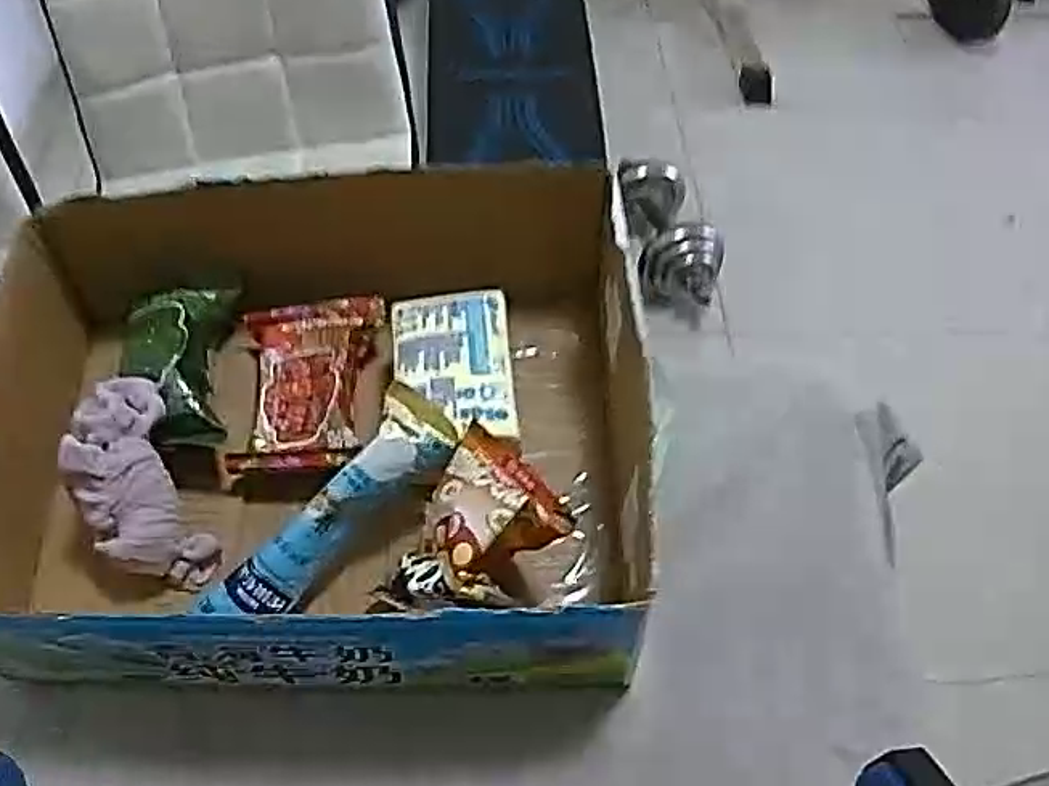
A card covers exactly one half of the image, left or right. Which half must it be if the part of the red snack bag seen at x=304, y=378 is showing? right
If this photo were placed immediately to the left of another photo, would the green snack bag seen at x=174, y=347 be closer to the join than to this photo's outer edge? no
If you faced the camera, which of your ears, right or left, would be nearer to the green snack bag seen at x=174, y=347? right
